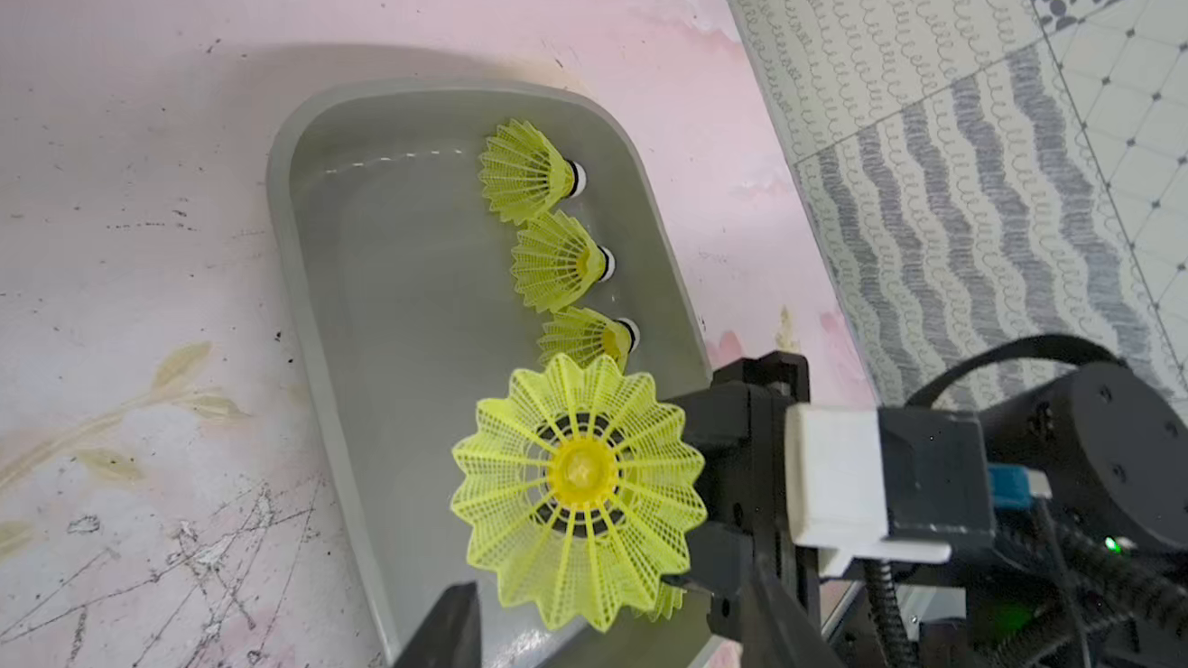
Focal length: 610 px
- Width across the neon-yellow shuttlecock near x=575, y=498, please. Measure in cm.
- That'd be about 6.5 cm.
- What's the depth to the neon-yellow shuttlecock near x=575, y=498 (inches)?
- Somewhere near 6.5 in.
